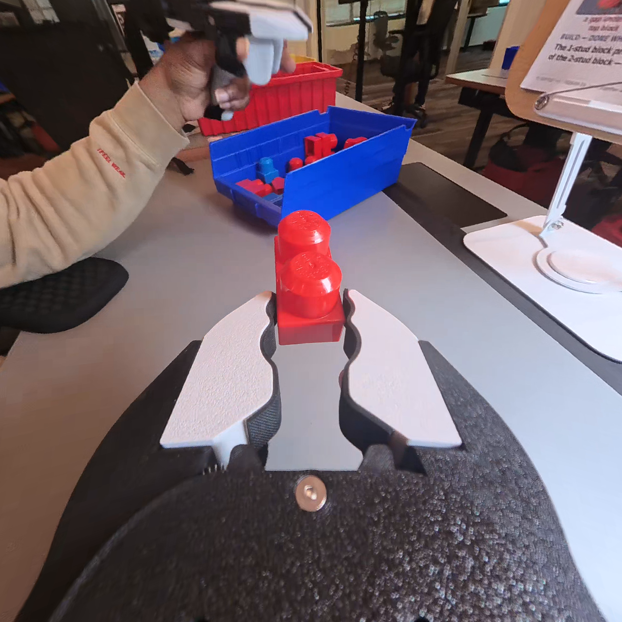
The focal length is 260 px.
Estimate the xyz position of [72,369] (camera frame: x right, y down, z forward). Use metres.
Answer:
(-0.252, 0.062, 0.276)

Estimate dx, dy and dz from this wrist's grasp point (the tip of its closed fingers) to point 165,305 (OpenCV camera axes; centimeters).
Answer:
(-18.4, 0.1, 18.7)

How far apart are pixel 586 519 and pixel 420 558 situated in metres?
0.226

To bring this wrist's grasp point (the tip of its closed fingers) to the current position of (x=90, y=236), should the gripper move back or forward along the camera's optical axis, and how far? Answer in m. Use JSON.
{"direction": "forward", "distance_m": 0.194}

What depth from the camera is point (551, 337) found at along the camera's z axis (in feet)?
0.849

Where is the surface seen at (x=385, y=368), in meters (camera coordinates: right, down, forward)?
(0.024, 0.018, 0.083)

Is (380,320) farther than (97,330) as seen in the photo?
No

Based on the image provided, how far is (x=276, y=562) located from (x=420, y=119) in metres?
4.083

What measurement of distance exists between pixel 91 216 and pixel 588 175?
8.774 ft

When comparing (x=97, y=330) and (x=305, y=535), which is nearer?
(x=305, y=535)

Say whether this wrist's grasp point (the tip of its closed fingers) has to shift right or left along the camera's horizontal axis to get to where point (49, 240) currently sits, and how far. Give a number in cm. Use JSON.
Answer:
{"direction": "left", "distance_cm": 32.1}

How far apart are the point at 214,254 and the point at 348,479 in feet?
1.294

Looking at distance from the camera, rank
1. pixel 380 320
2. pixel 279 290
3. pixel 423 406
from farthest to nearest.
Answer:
1. pixel 279 290
2. pixel 380 320
3. pixel 423 406

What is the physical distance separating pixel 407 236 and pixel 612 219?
57.45 inches

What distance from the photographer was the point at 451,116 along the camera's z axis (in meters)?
3.320

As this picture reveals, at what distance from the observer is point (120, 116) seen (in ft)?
0.976

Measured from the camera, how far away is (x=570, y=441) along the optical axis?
198 mm

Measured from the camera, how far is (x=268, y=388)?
2.96 inches

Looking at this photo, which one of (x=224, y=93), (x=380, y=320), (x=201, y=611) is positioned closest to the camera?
(x=201, y=611)

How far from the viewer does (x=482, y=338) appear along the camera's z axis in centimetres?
26.4

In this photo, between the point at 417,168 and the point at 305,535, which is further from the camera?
the point at 417,168

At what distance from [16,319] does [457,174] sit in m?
0.730

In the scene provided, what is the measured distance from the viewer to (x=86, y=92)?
3.166 feet

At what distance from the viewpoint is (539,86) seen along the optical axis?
25.6 cm

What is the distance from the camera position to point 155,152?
1.053 ft

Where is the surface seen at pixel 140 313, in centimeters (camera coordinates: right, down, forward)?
(-21.2, 0.3, 32.5)

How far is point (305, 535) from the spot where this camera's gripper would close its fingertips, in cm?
11.0
